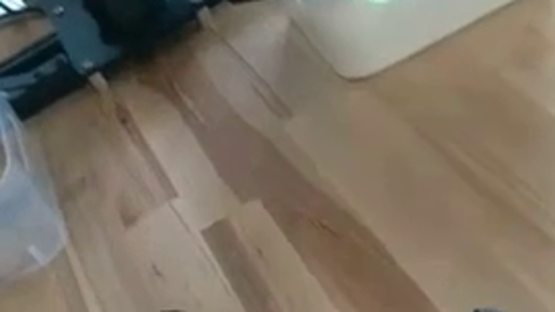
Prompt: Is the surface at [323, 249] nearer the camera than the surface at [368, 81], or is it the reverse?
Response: surface at [323, 249]

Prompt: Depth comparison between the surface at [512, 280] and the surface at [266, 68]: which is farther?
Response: surface at [266, 68]

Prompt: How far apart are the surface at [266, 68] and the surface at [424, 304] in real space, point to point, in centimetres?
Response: 24.2

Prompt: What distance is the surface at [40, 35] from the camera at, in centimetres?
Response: 66.7

